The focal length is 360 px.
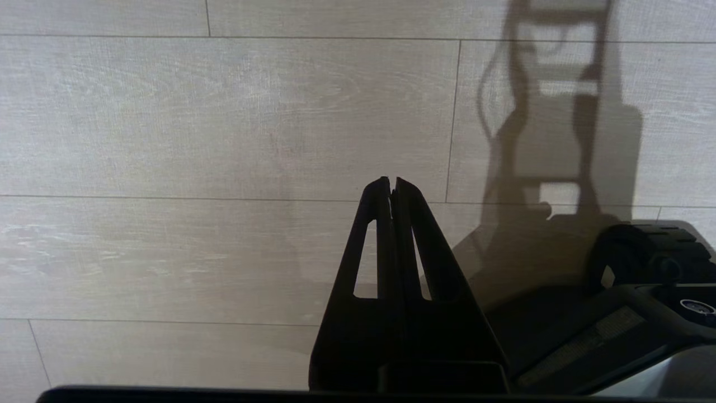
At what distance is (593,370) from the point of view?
0.28m

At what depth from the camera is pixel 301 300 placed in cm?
52.6

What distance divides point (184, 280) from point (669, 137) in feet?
2.17

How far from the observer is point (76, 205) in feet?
1.59

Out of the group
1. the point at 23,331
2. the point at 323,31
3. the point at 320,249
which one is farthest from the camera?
the point at 23,331

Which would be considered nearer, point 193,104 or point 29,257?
point 193,104

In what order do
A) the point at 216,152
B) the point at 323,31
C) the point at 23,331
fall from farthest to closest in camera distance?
the point at 23,331 > the point at 216,152 > the point at 323,31

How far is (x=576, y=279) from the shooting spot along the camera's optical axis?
50.7 cm

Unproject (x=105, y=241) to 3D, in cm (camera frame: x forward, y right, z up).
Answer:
(50.3, -35.5, -5.1)

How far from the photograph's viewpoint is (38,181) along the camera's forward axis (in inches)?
18.75

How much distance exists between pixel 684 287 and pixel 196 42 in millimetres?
548

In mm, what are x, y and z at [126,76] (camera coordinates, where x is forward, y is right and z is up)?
(430, -278, 153)

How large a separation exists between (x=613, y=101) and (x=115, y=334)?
761 mm

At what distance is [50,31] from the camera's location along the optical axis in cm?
41.5

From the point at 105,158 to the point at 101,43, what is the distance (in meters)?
0.14

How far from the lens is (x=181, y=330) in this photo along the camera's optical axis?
0.55 metres

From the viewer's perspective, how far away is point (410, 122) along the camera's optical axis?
1.450ft

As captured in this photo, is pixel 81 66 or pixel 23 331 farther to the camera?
pixel 23 331

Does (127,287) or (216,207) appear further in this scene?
(127,287)

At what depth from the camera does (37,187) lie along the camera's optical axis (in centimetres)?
47.9

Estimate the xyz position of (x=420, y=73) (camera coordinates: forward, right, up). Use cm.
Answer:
(42.3, 7.0, 15.3)

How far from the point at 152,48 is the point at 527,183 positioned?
0.48 m

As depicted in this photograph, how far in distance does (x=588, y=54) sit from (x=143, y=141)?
0.54m
